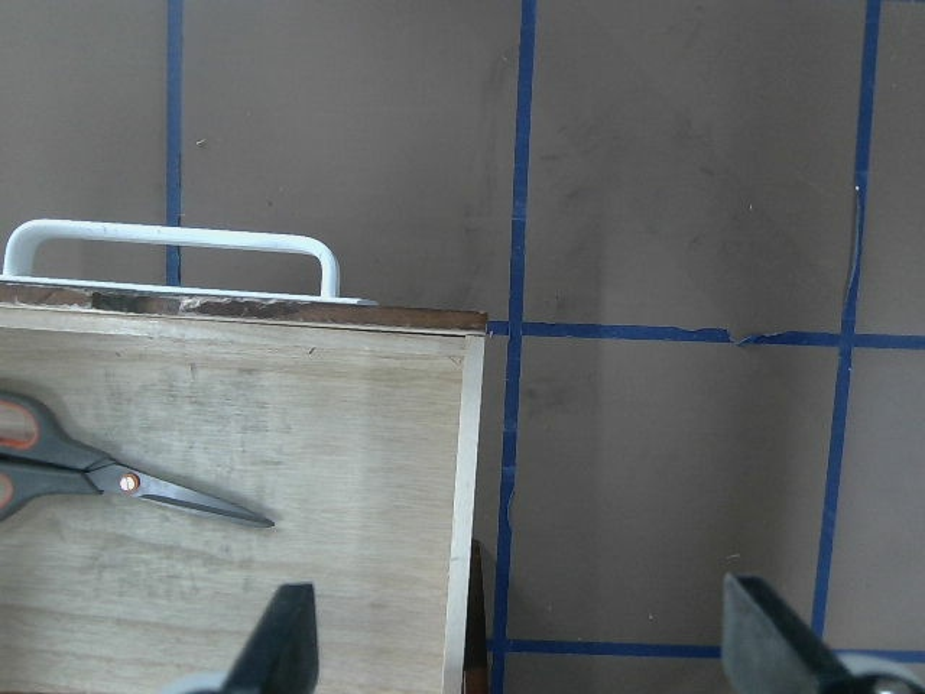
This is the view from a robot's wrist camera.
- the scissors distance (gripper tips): 31 centimetres
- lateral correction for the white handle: left 23 centimetres
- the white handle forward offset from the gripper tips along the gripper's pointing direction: 18 centimetres
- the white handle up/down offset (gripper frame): up 10 centimetres
